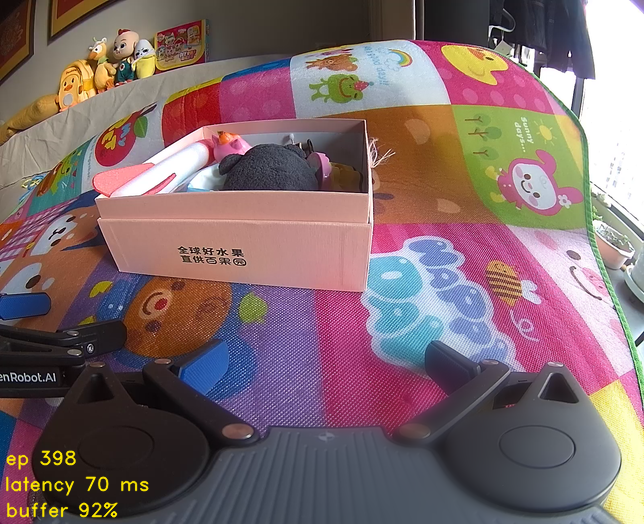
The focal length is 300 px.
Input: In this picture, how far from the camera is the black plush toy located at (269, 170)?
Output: 0.198 meters.
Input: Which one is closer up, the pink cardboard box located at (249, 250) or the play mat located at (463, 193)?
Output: The pink cardboard box.
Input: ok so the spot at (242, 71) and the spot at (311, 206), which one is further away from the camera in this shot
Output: The spot at (242, 71).
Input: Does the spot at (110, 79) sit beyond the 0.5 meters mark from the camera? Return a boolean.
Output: True
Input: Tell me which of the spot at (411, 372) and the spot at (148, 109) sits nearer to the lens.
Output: The spot at (411, 372).
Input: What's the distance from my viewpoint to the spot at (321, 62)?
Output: 0.343 meters.
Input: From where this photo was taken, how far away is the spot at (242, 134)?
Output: 0.310 meters.
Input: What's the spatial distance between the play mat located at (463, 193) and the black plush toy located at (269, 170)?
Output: 0.234 meters.
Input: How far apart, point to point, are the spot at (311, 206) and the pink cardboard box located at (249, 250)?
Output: 0.051 meters.
